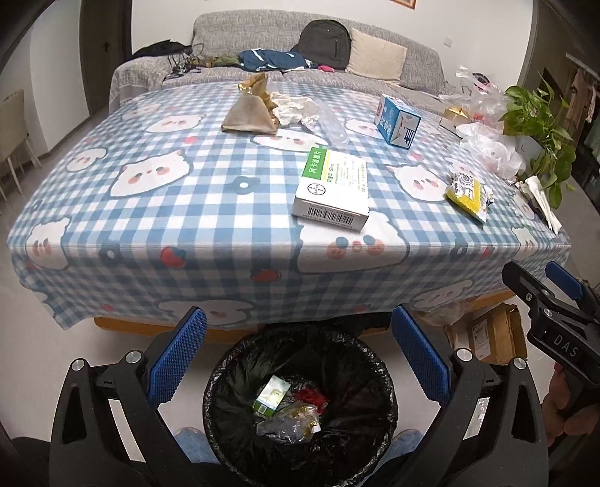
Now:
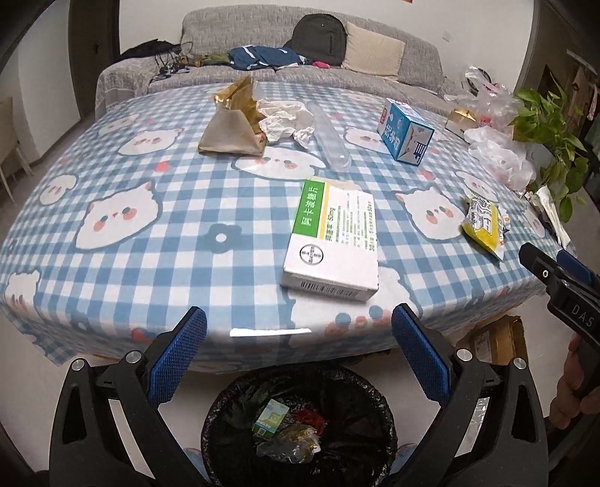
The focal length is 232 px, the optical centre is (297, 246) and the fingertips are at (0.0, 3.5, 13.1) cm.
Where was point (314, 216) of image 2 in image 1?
[318, 167]
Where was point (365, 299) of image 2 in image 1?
[359, 228]
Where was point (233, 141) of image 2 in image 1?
[252, 121]
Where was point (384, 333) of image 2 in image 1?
[378, 272]
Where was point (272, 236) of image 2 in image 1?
[285, 185]
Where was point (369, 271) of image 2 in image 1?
[361, 203]
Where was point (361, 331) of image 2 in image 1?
[357, 257]
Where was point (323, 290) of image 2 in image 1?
[325, 217]
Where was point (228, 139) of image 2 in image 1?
[248, 120]
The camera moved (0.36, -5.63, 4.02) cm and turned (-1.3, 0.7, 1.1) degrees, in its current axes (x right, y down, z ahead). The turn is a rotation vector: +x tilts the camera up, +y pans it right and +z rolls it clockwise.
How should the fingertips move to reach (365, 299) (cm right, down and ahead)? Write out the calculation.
In image 1: (359, 228)
Lens distortion: small
Without the rotation = (359, 228) rotated by (1.3, -0.7, -1.1) degrees = (356, 222)
Parallax in y = 222 - 299 = -77 px
Pixels from centre = 222 - 246 = -24 px
Depth = (focal length · move down - pixels from centre · move ahead) / parallax = (232 · (-5.63) - (-24) · 4.02) / (-77) = (-1306.16 - (-96.48)) / (-77) = -1209.68 / (-77) = 15.7 cm
Right of the camera ≈ 4.8 cm
Down from the camera ≈ 3.8 cm
From the fingertips = (right, down, depth) - fingertips = (4.8, 3.8, 15.7) - (0.0, 3.5, 13.1) = (4.8, 0.3, 2.6) cm
Between the fingers? no
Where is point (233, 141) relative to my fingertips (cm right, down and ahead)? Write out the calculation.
In image 1: (252, 121)
Lens distortion: too large to triangulate
Depth ≈ 22.9 cm
Right of the camera ≈ -7.1 cm
Down from the camera ≈ -11.5 cm
From the fingertips = (right, down, depth) - fingertips = (-7.1, -11.5, 22.9) - (0.0, 3.5, 13.1) = (-7.1, -15.0, 9.8) cm
Between the fingers? no
